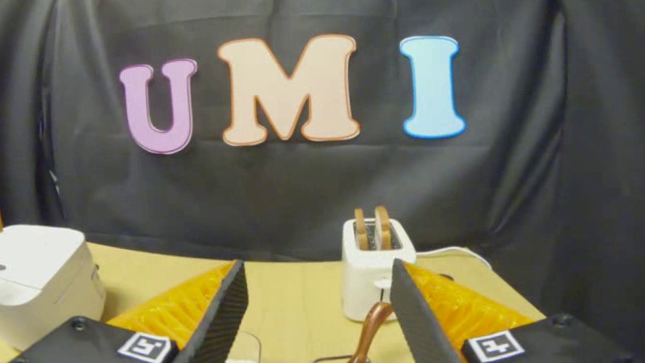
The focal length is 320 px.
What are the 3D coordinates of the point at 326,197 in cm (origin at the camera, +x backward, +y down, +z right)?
(-84.9, 5.2, 1.2)

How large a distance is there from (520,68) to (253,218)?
920 mm

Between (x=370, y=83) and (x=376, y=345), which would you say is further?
(x=370, y=83)

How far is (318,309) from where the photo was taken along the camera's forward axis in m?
0.601

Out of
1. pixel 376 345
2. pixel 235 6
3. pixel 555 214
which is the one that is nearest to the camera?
pixel 376 345

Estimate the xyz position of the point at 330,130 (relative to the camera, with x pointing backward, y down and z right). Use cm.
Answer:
(-79.8, -15.1, 2.2)

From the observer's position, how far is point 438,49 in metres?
0.733

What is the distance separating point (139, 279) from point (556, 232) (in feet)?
3.991

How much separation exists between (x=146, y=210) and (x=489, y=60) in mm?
1132

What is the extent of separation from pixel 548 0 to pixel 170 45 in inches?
47.43

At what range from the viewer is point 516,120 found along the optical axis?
74.8 cm

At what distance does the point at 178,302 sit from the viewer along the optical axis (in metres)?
0.106

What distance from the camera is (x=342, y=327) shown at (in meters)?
0.541

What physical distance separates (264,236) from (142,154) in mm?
453

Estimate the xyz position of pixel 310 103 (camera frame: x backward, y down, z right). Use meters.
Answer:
(-0.781, -0.230, -0.032)

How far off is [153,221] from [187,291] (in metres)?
0.876

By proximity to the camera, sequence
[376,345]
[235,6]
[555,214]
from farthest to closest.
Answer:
[555,214], [235,6], [376,345]

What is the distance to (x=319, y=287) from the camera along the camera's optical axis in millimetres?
687

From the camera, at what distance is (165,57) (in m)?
0.734

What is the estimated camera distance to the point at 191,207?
85.3cm

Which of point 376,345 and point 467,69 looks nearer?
point 376,345

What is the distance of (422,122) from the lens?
30.56 inches

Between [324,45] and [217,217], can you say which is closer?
[324,45]
